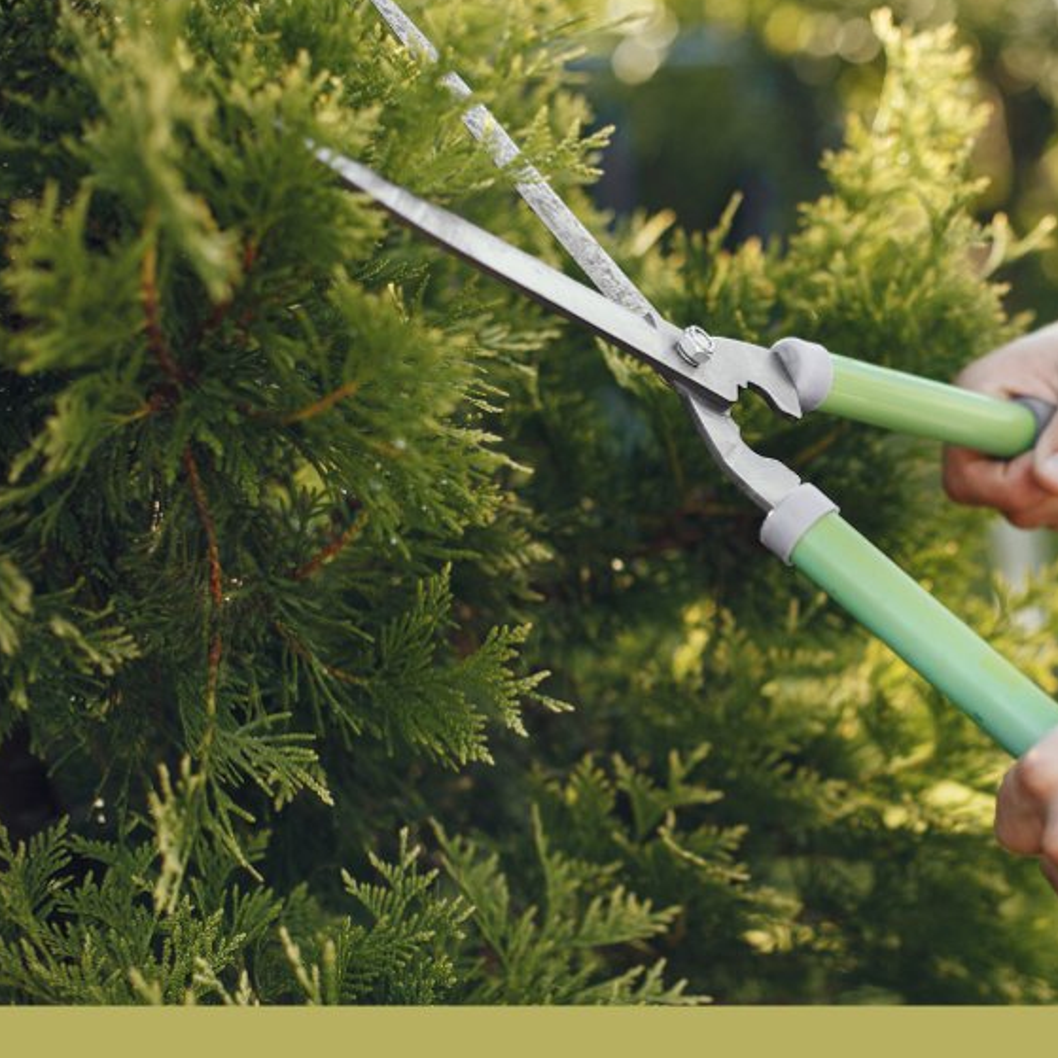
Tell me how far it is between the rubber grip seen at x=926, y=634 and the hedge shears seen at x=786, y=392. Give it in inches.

~4.2 inches

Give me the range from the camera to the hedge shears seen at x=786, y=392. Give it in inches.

~35.7 inches

